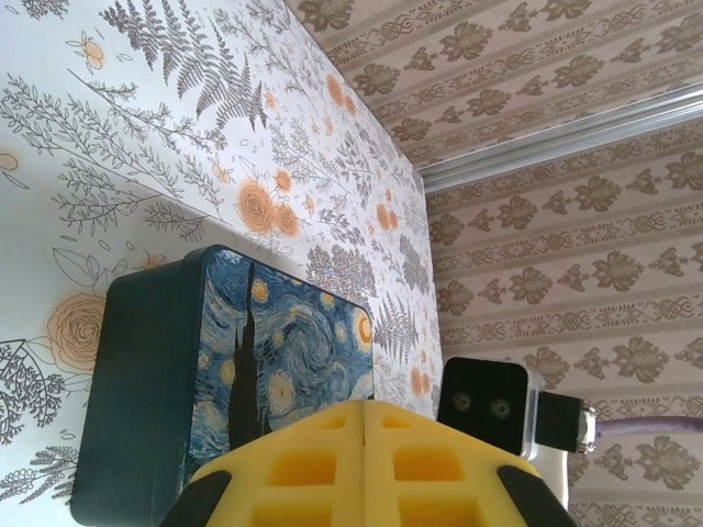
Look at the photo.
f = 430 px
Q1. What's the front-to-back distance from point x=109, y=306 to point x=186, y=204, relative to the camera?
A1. 6.7 cm

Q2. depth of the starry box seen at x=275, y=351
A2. 22.8 cm

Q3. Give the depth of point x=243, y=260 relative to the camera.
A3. 21.9 cm

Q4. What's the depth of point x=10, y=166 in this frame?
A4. 19.9 cm

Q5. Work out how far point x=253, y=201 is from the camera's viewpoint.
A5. 35.8 cm

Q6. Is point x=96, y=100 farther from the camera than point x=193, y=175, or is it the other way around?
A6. point x=193, y=175

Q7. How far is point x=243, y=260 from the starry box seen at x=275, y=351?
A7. 5.1 cm

